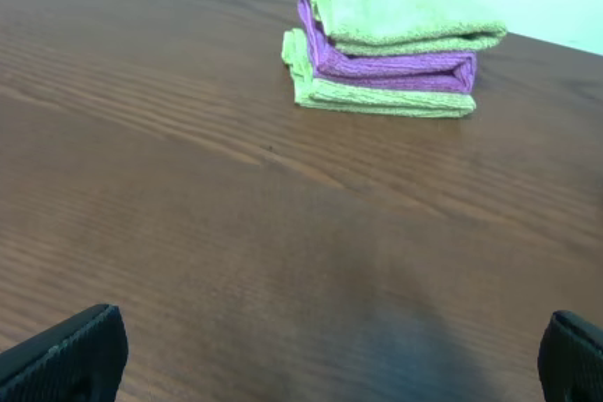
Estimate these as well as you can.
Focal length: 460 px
Does a forward move of 7 in take the gripper's fingertips past the green cloth seen at (392, 10)? Reply YES or NO.
NO

With the green cloth seen at (392, 10) as the reference, is the purple cloth seen at (440, 71) down or up on screen?
down

The camera is staying still. Which way should the green cloth seen at (392, 10) move so it's centred from side to side in the photo?
left

if the gripper shifts left, is it moving toward the purple cloth seen at (440, 71)? Reply YES or NO.
NO

